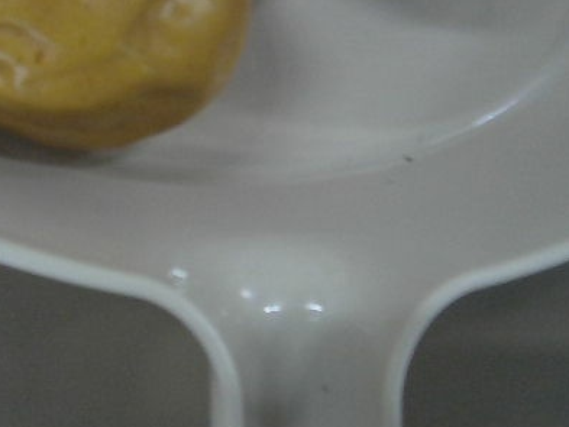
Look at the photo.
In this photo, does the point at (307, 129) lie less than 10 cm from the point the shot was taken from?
nope

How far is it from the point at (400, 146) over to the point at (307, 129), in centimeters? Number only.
2.3

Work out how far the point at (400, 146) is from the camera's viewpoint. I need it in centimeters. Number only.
16.7

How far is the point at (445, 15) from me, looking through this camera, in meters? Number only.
0.173

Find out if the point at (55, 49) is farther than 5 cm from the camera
yep

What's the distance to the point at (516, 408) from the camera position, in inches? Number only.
8.3

